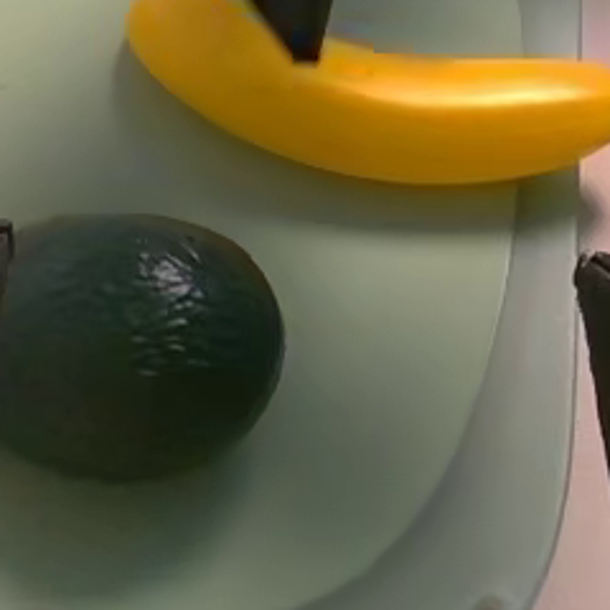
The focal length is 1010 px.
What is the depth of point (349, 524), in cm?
22.4
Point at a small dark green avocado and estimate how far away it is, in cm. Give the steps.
Pixel: (141, 336)
Edge pixels: (125, 479), (155, 216)
Span in pixels = sqrt((155 - 125)^2 + (479 - 216)^2) = 265 px
Actual span ≈ 5.2 cm
Distance = focal length * actual span / span in pixels = 1010 * 5.2 / 265 = 19.8 cm
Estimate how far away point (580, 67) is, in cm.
26.4
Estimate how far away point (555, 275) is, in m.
0.256
